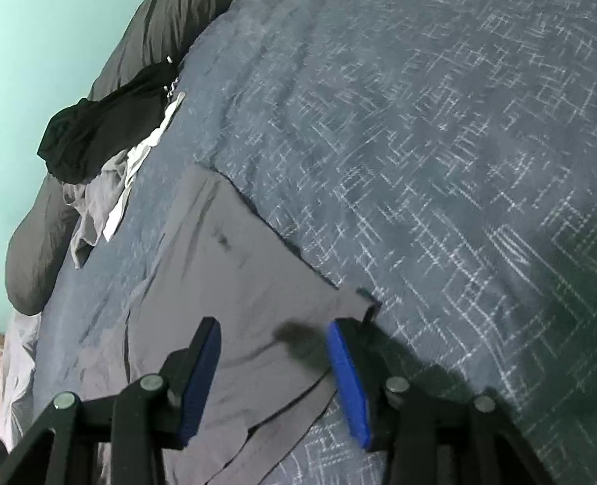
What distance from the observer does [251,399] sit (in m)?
0.143

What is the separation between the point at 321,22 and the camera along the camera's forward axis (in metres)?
0.249

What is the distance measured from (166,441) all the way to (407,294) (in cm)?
9.9

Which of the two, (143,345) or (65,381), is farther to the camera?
(65,381)

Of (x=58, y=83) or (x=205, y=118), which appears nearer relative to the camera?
(x=205, y=118)

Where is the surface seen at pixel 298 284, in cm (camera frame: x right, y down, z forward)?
(0.0, 2.2, 15.4)

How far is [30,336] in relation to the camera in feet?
3.003

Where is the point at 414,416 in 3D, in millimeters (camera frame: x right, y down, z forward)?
(31, 45, 66)

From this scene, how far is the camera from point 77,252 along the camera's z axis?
52.0 cm

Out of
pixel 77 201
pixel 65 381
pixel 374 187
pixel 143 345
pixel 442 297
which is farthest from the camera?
pixel 77 201

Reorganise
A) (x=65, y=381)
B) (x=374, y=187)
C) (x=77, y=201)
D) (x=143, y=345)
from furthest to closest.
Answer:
(x=77, y=201), (x=65, y=381), (x=143, y=345), (x=374, y=187)

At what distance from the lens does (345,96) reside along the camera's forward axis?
0.186m

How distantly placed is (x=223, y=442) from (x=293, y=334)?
8.0 cm

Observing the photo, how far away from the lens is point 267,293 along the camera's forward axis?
0.164 metres

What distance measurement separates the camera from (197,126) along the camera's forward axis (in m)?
0.359

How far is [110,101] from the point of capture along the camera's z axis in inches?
23.22

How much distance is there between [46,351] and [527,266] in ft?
3.758

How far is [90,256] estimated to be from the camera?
52.3cm

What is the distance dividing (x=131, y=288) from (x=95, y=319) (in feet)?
0.458

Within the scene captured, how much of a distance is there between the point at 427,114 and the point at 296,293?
0.115 meters

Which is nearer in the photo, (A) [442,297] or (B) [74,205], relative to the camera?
(A) [442,297]

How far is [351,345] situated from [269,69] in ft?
0.916

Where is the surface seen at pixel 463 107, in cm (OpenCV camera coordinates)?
(8.2, -6.6, 12.3)
